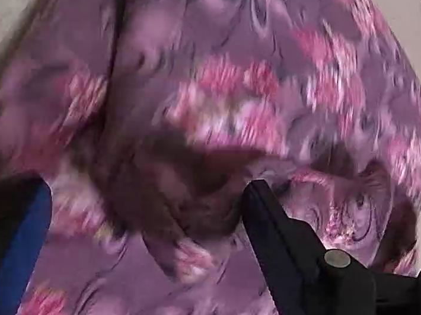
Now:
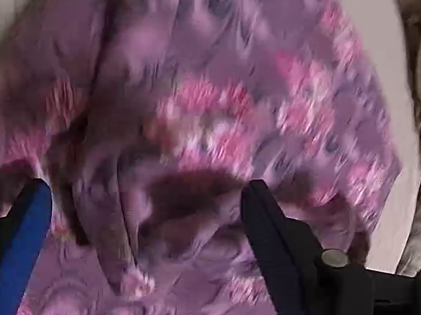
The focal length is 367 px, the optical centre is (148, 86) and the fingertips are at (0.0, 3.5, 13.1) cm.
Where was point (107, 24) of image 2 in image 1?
[119, 15]
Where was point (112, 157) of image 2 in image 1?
[136, 144]
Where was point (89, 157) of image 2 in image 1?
[112, 146]
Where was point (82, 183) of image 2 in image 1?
[108, 175]
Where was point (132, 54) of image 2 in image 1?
[146, 40]
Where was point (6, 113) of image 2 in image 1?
[26, 107]
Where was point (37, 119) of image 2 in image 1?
[57, 111]
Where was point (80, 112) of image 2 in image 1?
[99, 101]
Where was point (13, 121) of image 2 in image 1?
[33, 114]
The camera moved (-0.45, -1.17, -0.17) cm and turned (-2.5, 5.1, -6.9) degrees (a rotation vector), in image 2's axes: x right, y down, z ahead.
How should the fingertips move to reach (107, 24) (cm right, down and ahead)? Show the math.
In image 1: (119, 15)
Lens distortion: small
Without the rotation = (119, 15) rotated by (2.5, -5.1, 6.9) degrees = (95, -8)
Parallax in y = -8 − 24 = -32 px
Pixels from centre = -8 − 86 = -94 px
Depth = (focal length × move down − pixels from centre × move ahead) / parallax = (367 × (-1.17) − (-94) × (-0.17)) / (-32) = (-429.39 − 15.98) / (-32) = -445.37 / (-32) = 13.9 cm
Right of the camera = (x − centre x) × depth / focal length = (107 − 148) × 13.9 / 367 = -1.6 cm
Down from the camera = (y − centre y) × depth / focal length = (24 − 86) × 13.9 / 367 = -2.3 cm
Offset = (right, down, depth) − fingertips = (-1.6, -2.3, 13.9) − (0.0, 3.5, 13.1) = (-1.6, -5.8, 0.8) cm
Between the fingers? no
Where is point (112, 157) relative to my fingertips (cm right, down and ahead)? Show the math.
In image 1: (136, 144)
Lens distortion: small
Without the rotation = (136, 144) rotated by (2.5, -5.1, 6.9) degrees = (97, 124)
Parallax in y = 124 − 157 = -33 px
Pixels from centre = 124 − 86 = 38 px
Depth = (focal length × move down − pixels from centre × move ahead) / parallax = (367 × (-1.17) − 38 × (-0.17)) / (-33) = (-429.39 − (-6.46)) / (-33) = -422.93 / (-33) = 12.8 cm
Right of the camera = (x − centre x) × depth / focal length = (112 − 148) × 12.8 / 367 = -1.3 cm
Down from the camera = (y − centre y) × depth / focal length = (157 − 86) × 12.8 / 367 = 2.5 cm
Offset = (right, down, depth) − fingertips = (-1.3, 2.5, 12.8) − (0.0, 3.5, 13.1) = (-1.3, -1.0, -0.3) cm
Between the fingers? maybe
